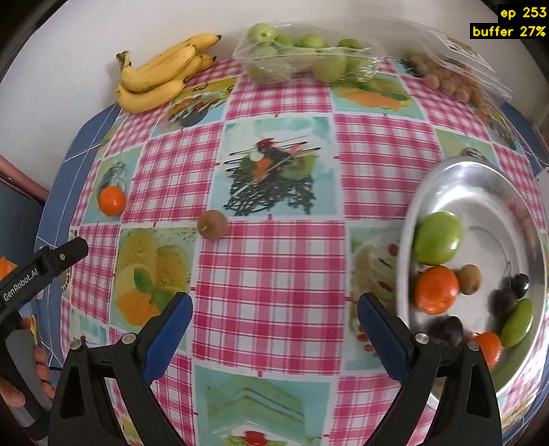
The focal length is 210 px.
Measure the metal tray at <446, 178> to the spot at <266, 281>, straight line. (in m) 0.18
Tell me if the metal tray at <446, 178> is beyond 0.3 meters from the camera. No.
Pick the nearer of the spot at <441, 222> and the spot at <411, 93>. spot at <441, 222>
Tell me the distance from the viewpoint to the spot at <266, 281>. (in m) 0.17
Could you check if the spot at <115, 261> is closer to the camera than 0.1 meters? No.
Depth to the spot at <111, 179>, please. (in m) 0.24
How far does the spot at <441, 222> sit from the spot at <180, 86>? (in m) 0.38
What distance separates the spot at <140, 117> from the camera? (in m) 0.28
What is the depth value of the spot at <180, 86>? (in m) 0.25
